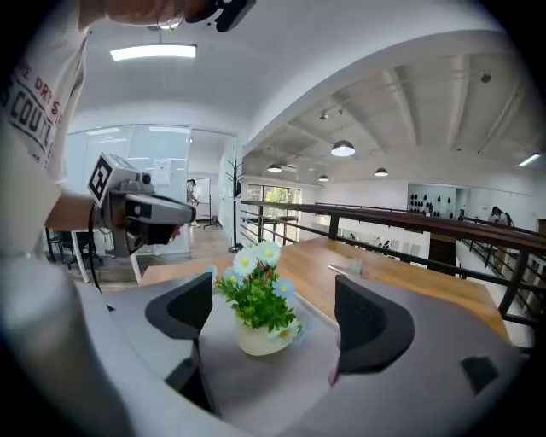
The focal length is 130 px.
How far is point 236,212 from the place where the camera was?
236.2 cm

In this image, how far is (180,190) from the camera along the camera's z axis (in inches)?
77.35

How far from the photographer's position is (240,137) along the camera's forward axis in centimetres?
233.8

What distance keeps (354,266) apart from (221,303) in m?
0.47

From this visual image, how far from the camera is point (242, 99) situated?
218.5cm

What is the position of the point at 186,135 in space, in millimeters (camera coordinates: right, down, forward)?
(-1592, -1466, 1838)

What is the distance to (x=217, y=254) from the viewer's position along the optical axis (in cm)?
220.1

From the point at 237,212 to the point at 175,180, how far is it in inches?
49.77

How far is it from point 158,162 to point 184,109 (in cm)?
110.5

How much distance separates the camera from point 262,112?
1.82 m

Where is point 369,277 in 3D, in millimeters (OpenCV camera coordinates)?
(340, 220, 376)

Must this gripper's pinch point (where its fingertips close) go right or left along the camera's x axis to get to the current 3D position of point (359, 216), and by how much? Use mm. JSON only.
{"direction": "right", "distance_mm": 548}

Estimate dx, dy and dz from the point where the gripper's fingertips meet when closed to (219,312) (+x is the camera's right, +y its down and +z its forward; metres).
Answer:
(-0.116, 0.162, 0.130)

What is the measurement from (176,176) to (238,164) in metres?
1.17

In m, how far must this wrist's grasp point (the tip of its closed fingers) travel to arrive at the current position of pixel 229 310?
0.23

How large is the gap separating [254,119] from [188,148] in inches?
52.34

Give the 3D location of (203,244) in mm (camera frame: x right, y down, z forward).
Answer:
(-1584, 625, 2632)

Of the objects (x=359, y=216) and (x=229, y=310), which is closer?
(x=229, y=310)

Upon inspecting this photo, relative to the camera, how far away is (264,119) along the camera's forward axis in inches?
68.76

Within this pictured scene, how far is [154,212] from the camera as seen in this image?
0.413 feet

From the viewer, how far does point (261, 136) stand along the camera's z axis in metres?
2.01

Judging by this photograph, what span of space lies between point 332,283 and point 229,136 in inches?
112.99
